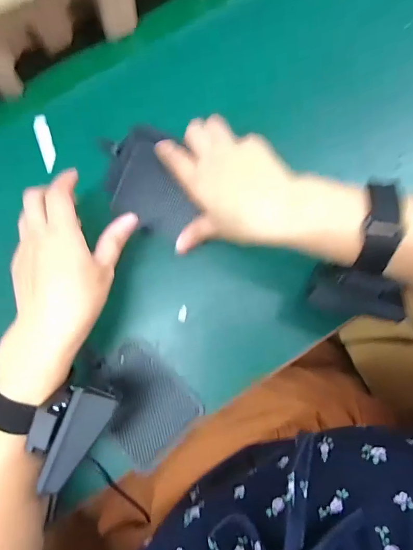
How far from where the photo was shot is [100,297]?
281 mm

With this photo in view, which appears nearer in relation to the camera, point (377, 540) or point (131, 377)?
point (377, 540)

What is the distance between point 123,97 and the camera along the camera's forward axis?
442mm

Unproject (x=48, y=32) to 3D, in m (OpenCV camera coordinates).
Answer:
(-0.164, -0.251, 0.390)

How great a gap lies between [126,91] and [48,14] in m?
0.101

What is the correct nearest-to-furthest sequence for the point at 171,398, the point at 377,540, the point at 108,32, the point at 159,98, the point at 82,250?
the point at 377,540
the point at 82,250
the point at 171,398
the point at 108,32
the point at 159,98

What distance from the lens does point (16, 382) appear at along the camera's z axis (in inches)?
9.74

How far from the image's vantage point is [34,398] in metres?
0.243

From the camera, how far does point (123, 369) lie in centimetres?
34.3

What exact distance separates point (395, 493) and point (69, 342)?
21.5cm

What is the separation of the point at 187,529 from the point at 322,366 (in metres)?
0.269

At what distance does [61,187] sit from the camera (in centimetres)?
29.0

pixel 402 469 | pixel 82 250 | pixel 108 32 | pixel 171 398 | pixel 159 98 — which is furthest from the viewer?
pixel 159 98

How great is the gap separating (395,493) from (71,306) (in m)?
0.226

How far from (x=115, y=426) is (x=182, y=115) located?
14.27 inches

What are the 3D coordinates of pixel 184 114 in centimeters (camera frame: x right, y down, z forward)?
(-2.8, -20.0, 47.0)

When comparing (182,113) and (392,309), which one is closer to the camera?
(392,309)

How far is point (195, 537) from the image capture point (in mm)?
226

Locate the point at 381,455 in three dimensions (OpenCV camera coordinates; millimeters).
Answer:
(101, 105, 220)

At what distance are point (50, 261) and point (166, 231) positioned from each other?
0.140 m

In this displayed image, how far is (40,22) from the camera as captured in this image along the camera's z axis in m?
0.380

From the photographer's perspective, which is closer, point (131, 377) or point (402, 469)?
point (402, 469)

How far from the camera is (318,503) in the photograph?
8.30 inches
